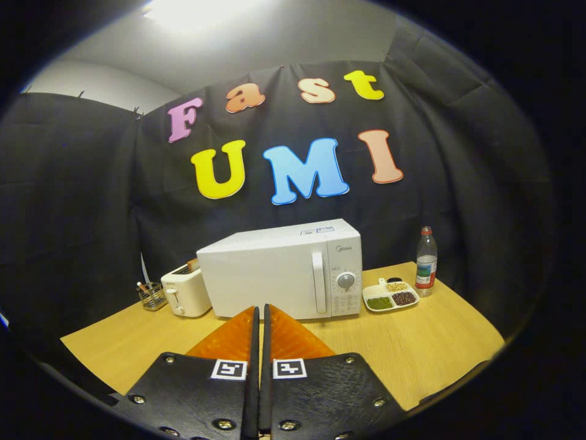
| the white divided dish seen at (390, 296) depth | 44.6 centimeters |
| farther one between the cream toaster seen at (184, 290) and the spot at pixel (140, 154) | The spot at pixel (140, 154) |
